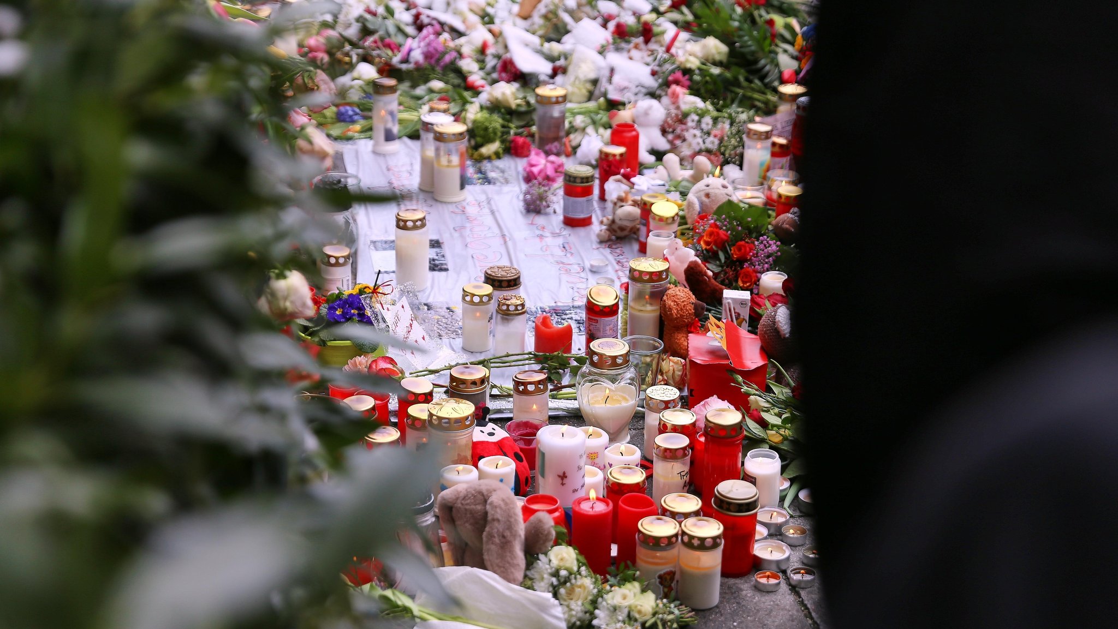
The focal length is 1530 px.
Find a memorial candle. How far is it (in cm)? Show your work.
Pixel: (593, 529)
Endpoints: (589, 492), (597, 573)
Apparent size = sqrt((597 - 589)**2 + (573 - 492)**2) = 81 px
Real size ~ 12.1 cm
Depth = focal length * real size / apparent size = 1530 * 12.1 / 81 = 228.6 cm
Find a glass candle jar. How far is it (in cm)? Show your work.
Pixel: (721, 451)
Endpoints: (708, 511), (728, 408)
Apparent size = sqrt((728 - 708)**2 + (511 - 408)**2) = 105 px
Real size ~ 16.6 cm
Depth = focal length * real size / apparent size = 1530 * 16.6 / 105 = 241.9 cm
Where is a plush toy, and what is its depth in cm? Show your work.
Pixel: (492, 528)
Endpoints: (438, 497), (542, 552)
Apparent size = sqrt((542 - 438)**2 + (552 - 497)**2) = 118 px
Real size ~ 16.5 cm
Depth = focal length * real size / apparent size = 1530 * 16.5 / 118 = 213.9 cm
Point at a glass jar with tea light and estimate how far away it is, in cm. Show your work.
Pixel: (608, 389)
Endpoints: (605, 339), (612, 443)
Apparent size = sqrt((612 - 605)**2 + (443 - 339)**2) = 104 px
Real size ~ 17.5 cm
Depth = focal length * real size / apparent size = 1530 * 17.5 / 104 = 257.5 cm
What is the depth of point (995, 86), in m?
1.190
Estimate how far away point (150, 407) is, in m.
1.122
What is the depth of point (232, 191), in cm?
120.1
